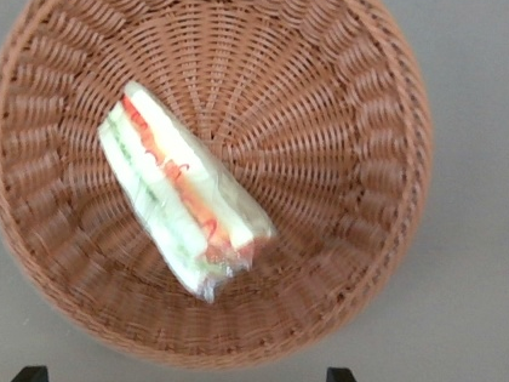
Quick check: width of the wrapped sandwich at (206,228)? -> Just about 58 millimeters.
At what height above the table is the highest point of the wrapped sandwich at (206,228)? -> It reaches 124 millimeters.
